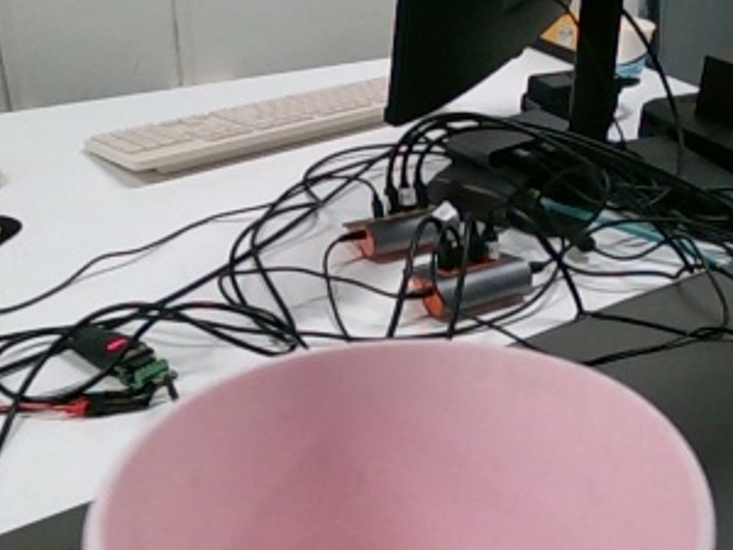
Query: Estimate the distance from the camera to the surface at column 719, row 94. (in m)
Result: 1.055 meters
Query: What's the distance between the surface at column 228, row 314 and the surface at column 692, row 336? (in m)
Result: 0.377 meters
Query: How far into the scene is the surface at column 692, row 336, counting from the camera? (in m)
Result: 0.746 meters
